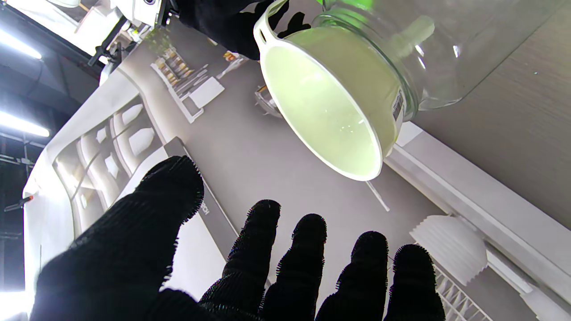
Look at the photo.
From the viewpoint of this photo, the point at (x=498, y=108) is 299 millimeters away.
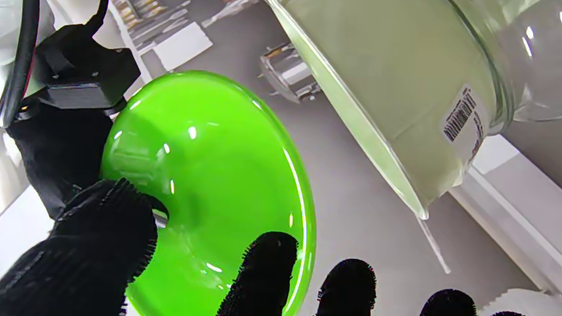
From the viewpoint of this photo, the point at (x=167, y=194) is 281 millimeters away.
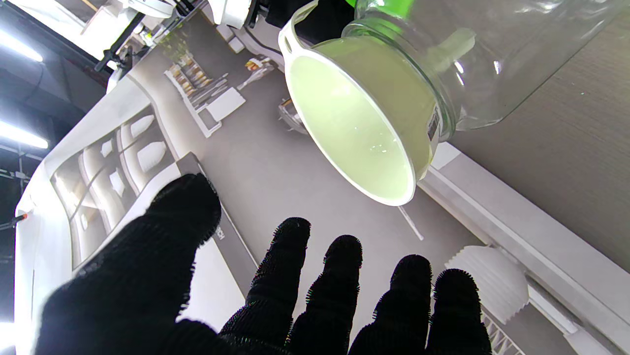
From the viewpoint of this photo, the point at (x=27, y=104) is 2212 millimeters away.
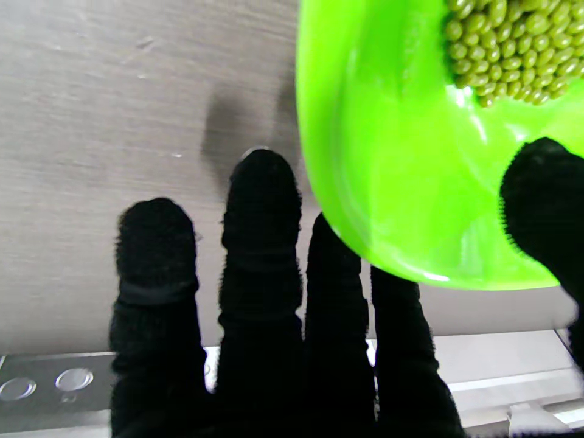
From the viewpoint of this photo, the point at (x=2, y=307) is 229 millimeters away.
